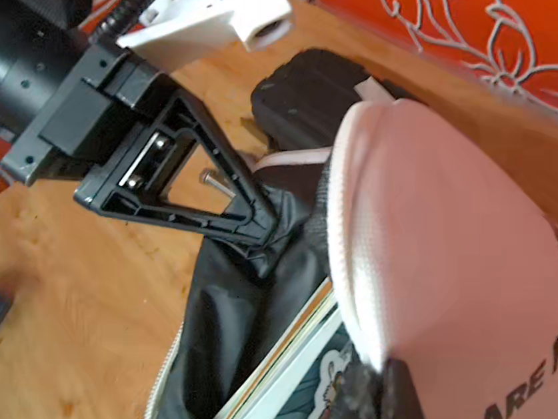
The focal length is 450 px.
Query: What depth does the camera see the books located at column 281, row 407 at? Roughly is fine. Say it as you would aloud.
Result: two hundred ten millimetres
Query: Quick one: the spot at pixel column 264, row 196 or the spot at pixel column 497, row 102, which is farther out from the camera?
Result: the spot at pixel column 497, row 102
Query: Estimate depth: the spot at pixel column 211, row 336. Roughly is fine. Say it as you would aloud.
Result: two hundred forty-one millimetres
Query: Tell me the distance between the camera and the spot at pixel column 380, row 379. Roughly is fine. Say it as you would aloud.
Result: eighty-nine millimetres
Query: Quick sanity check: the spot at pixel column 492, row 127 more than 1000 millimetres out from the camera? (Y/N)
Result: N
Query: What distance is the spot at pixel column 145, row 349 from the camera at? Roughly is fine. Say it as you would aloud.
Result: five hundred forty-nine millimetres
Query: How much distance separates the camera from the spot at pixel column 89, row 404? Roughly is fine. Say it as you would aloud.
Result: five hundred thirty-eight millimetres
